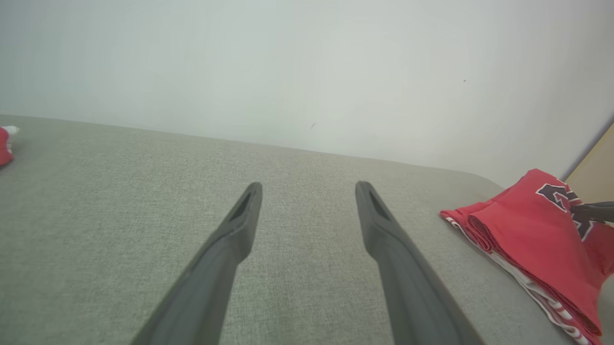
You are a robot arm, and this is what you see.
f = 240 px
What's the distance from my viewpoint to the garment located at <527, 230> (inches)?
approx. 10.7 inches
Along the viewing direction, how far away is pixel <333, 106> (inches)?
approx. 21.3 inches
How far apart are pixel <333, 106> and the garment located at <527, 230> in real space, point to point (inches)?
approx. 16.4 inches
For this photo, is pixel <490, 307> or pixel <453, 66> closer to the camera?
pixel <490, 307>
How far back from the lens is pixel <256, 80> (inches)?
approx. 18.4 inches
